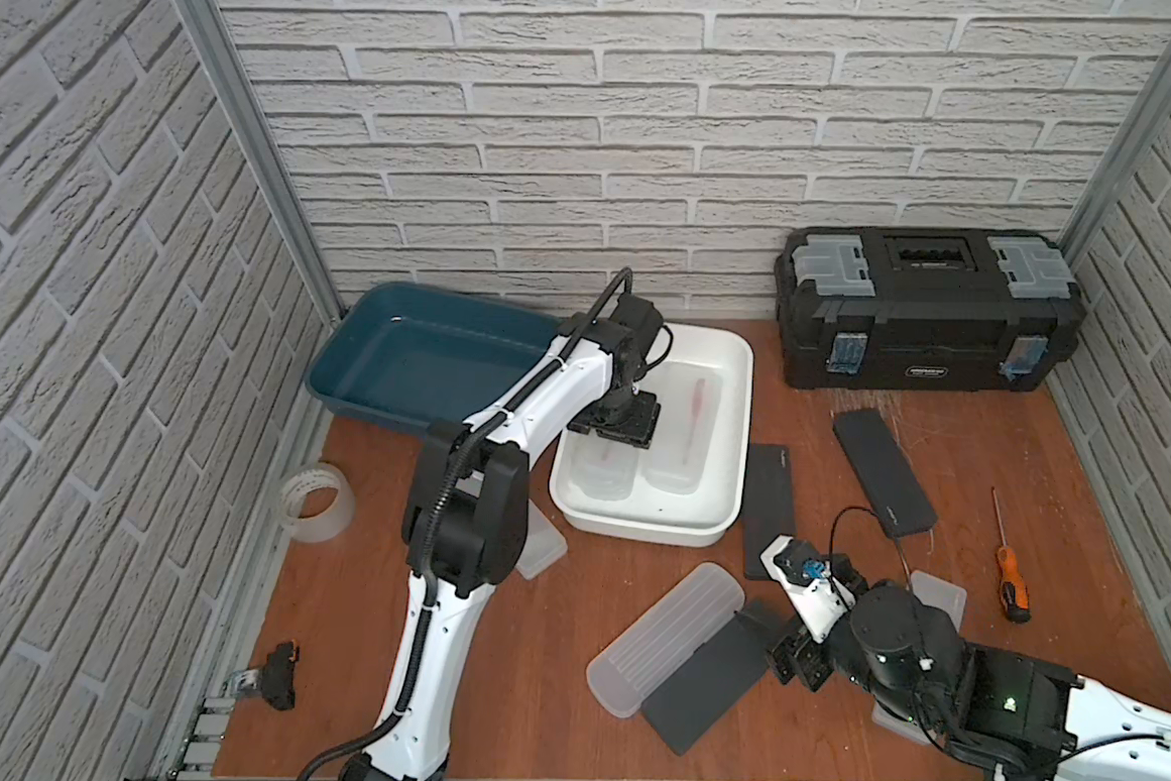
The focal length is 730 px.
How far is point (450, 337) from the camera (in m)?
1.19
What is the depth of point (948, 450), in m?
1.07
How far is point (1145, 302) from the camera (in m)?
1.00
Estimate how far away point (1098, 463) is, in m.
1.10
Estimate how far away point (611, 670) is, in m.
0.85
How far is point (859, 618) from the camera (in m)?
0.57
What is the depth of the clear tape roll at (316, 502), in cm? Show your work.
Edges: (316, 463), (316, 542)
Physical span ≈ 10.6 cm
Span in the image = 542 - 463 = 79 px
Distance = focal length * physical span / span in the image = 730 * 10.6 / 79 = 97.9 cm
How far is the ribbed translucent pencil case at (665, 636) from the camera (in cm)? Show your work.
Edges: (600, 701), (730, 571)
Physical span ≈ 22.0 cm
Span in the image = sqrt((730 - 600)^2 + (701 - 571)^2) = 184 px
Distance = focal length * physical span / span in the image = 730 * 22.0 / 184 = 87.3 cm
